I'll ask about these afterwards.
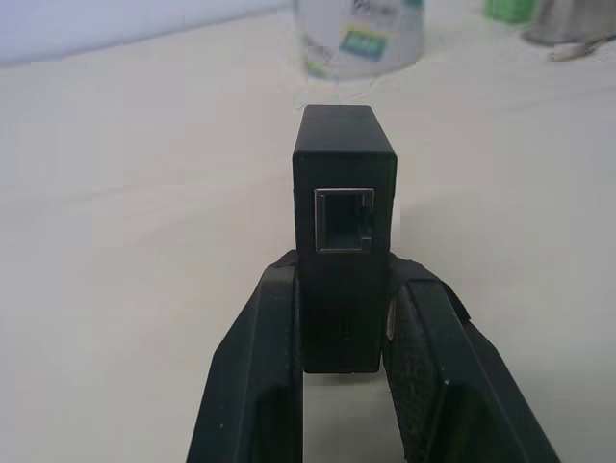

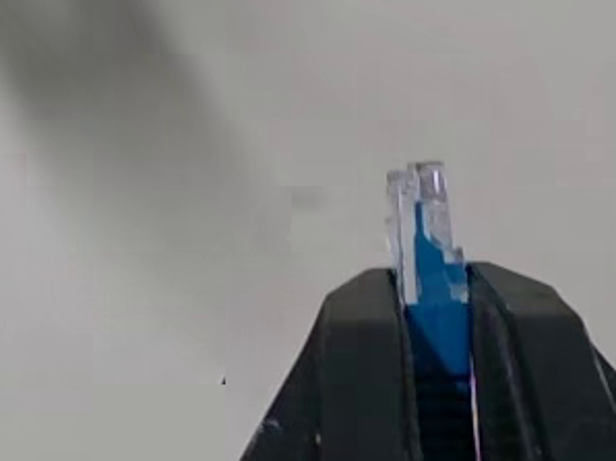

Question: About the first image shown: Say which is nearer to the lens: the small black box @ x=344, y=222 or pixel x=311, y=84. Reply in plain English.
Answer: The small black box @ x=344, y=222 is closest.

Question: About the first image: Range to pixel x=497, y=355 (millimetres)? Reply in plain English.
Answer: Roughly 63 mm from the viewpoint.

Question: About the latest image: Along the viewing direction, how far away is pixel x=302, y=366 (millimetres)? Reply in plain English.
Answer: Roughly 77 mm from the viewpoint.

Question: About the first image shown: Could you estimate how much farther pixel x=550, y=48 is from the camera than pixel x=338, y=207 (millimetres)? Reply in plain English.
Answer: It's 193 mm deeper.

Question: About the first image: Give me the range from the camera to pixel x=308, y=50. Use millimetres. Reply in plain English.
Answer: Around 284 mm.

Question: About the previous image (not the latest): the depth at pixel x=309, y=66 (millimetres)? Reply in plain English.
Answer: Depth: 292 mm.

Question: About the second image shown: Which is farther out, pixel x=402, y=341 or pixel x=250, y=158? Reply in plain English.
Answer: Pixel x=250, y=158 is more distant.

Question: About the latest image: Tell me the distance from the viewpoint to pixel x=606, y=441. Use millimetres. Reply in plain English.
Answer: Roughly 65 mm from the viewpoint.

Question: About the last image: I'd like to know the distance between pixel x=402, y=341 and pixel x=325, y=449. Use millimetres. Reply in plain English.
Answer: That's roughly 15 mm.

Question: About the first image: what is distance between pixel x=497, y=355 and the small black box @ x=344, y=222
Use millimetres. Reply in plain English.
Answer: ~37 mm

